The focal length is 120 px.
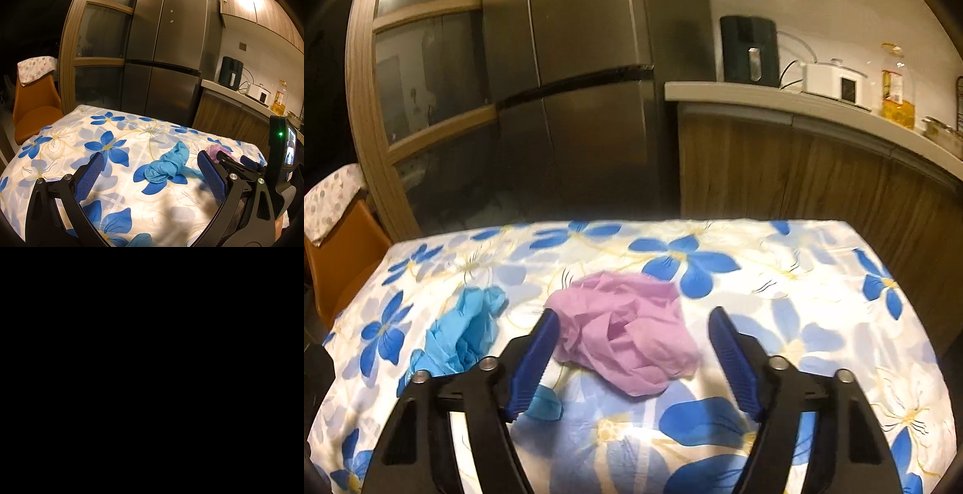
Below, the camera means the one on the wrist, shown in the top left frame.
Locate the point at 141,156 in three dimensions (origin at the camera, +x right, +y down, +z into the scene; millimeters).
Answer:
(-18, 71, 219)

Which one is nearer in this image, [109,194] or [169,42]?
[109,194]

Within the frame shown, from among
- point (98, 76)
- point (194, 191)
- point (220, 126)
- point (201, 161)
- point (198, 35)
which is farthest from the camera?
point (98, 76)

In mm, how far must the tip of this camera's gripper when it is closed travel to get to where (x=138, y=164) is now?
86

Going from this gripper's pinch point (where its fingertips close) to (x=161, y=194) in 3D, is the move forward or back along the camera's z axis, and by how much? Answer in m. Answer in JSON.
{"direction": "forward", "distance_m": 0.020}

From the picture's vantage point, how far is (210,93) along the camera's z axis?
0.722 metres

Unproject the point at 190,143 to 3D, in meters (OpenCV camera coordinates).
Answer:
(0.102, 0.058, 0.284)

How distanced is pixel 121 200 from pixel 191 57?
75.8 cm

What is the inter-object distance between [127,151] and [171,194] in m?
0.118

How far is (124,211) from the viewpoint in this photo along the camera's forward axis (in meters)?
0.116

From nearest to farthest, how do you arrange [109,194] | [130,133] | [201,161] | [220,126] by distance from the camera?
1. [201,161]
2. [109,194]
3. [130,133]
4. [220,126]

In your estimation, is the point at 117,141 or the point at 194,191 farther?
the point at 117,141

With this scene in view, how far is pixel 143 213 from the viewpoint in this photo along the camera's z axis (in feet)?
0.388

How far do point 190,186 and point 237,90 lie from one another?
3.454 ft

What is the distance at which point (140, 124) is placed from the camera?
336 millimetres

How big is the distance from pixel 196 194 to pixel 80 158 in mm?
213

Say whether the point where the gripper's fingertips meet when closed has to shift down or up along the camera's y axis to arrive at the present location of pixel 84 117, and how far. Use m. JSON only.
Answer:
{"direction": "up", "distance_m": 0.044}

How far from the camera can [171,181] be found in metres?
0.177

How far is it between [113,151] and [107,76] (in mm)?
990

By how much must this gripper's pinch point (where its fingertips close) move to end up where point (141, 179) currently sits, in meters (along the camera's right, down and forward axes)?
(-0.015, 0.061, 0.040)

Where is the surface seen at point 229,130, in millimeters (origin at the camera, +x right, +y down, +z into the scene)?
(569, 72, 693)

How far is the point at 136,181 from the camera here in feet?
0.546

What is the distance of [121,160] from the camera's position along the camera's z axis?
0.655ft

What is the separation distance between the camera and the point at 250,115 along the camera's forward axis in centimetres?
56.6

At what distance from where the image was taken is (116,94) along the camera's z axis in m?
1.193

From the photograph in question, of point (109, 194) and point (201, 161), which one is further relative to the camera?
point (109, 194)

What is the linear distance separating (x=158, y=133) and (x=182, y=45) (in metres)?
0.636
